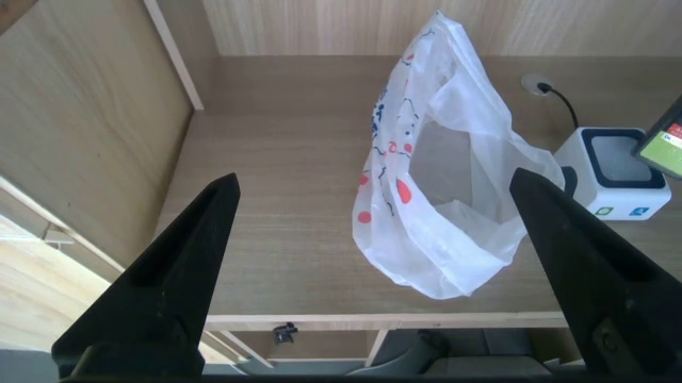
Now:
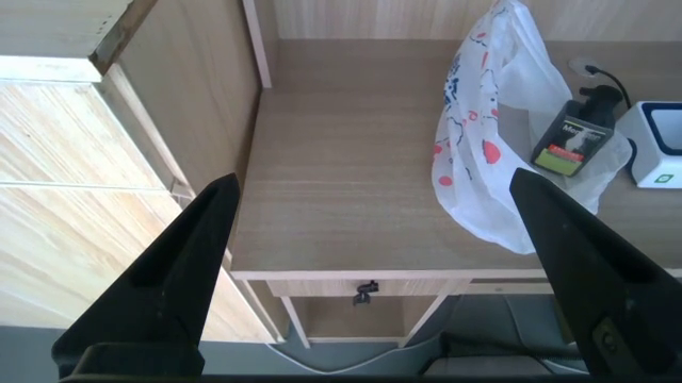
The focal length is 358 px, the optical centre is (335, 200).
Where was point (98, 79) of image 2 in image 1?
out of view
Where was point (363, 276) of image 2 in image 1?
[279, 319]
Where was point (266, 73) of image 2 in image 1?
[195, 95]
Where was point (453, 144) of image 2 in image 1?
[375, 176]
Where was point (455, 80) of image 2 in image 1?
[381, 106]
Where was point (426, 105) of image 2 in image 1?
[365, 128]
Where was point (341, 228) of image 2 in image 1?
[254, 266]
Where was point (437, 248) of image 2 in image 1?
[354, 289]
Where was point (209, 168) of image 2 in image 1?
[108, 205]
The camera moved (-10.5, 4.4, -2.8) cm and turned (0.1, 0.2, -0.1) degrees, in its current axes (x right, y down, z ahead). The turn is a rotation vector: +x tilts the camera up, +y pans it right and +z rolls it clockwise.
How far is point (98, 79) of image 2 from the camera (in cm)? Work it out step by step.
In image 1: out of view, so can't triangulate
Depth by eye ~ 24.1 cm
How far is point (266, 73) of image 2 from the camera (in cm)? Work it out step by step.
In image 1: (195, 95)
Lens distortion: small
Corrected for the turn = (195, 95) rotated by (-0.1, -0.2, 0.1) degrees = (194, 95)
Shift in x = 194 - 266 = -72 px
Pixels from centre = 194 - 335 = -141 px
Depth = (focal length * move right - pixels from centre * move ahead) / shift = (358 * (-10.5) - (-141) * (-2.8)) / (-72) = (-3759 - 394.8) / (-72) = -4153.8 / (-72) = 57.7 cm
